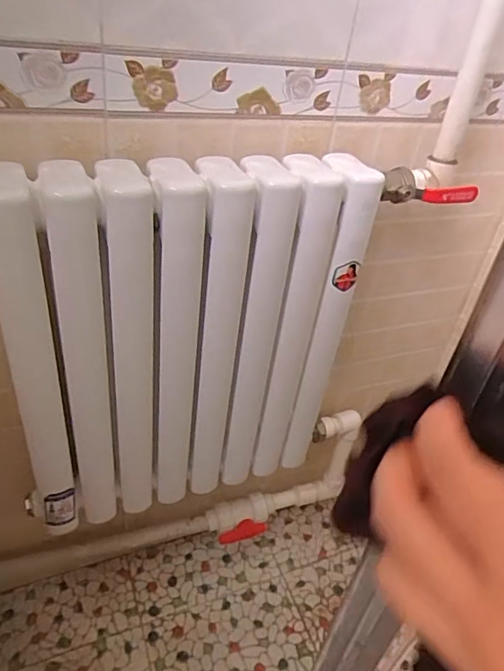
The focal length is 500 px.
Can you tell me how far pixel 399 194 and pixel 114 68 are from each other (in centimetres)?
39.0

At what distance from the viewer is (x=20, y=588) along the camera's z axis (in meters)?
0.98

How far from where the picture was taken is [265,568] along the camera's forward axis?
1.08 meters

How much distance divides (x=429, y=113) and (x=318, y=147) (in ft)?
0.59

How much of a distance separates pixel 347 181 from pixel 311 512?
850 mm

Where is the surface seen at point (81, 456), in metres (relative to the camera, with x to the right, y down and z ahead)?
(-0.259, 0.183, 0.755)

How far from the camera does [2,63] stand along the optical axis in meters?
0.49

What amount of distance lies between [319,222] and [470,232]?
0.41 meters

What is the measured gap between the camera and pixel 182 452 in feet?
2.77

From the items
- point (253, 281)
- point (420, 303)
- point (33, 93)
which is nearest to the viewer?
point (33, 93)

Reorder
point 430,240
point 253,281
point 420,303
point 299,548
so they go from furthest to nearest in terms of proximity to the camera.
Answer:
point 299,548 → point 420,303 → point 430,240 → point 253,281

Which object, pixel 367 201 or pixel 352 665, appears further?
pixel 367 201

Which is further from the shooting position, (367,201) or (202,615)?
(202,615)

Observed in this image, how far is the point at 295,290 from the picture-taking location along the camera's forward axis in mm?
734

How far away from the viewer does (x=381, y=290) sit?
91.1 centimetres

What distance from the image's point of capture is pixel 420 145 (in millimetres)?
750

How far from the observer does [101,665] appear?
2.961ft

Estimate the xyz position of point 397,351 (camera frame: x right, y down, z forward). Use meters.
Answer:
(0.295, 0.031, 1.019)

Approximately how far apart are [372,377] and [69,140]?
72.8 cm

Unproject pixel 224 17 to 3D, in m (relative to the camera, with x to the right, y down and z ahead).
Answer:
(-0.035, -0.399, 0.612)

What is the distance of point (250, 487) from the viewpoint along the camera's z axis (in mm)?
1088

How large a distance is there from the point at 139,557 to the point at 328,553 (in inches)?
16.21

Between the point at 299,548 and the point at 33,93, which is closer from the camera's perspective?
the point at 33,93
